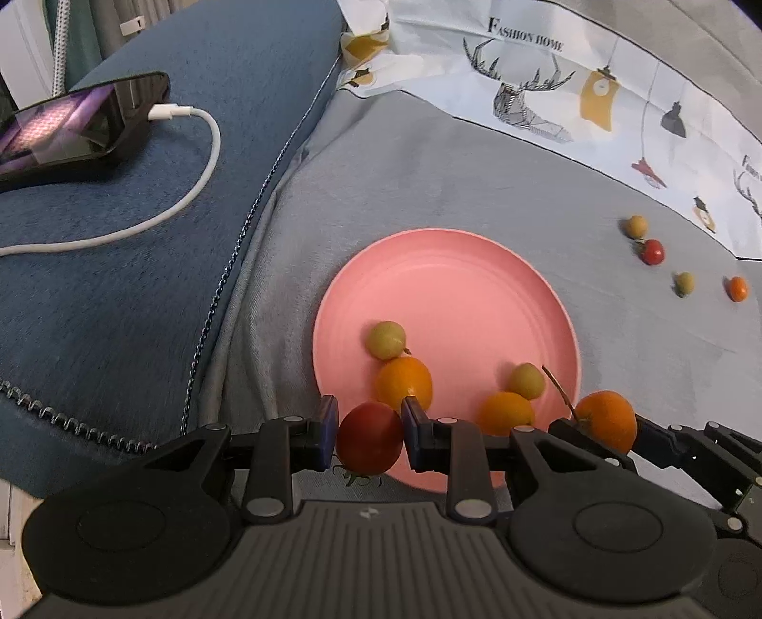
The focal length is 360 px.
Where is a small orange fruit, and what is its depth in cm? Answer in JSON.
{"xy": [403, 377], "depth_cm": 21.7}
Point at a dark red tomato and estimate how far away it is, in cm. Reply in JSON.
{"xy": [369, 439], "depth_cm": 12.7}
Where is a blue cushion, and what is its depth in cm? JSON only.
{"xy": [101, 327], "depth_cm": 12.5}
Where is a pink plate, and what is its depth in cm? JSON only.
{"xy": [472, 306], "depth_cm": 26.9}
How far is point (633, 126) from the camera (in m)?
0.413
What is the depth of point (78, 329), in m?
0.115
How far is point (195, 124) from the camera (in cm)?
16.5
